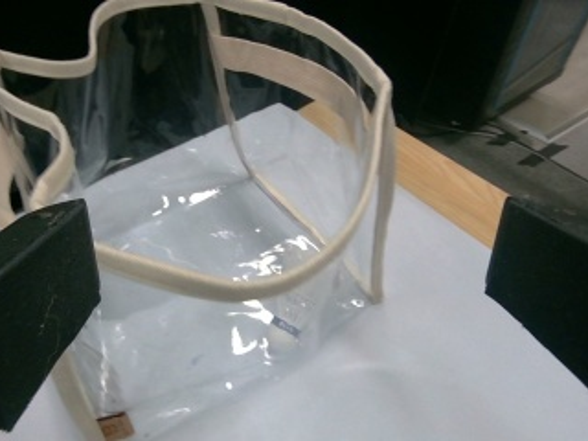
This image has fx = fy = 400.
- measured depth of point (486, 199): 457 millimeters.
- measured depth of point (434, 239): 396 millimeters.
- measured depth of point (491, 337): 330 millimeters.
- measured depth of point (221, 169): 464 millimeters.
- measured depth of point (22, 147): 248 millimeters.
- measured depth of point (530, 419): 289 millimeters.
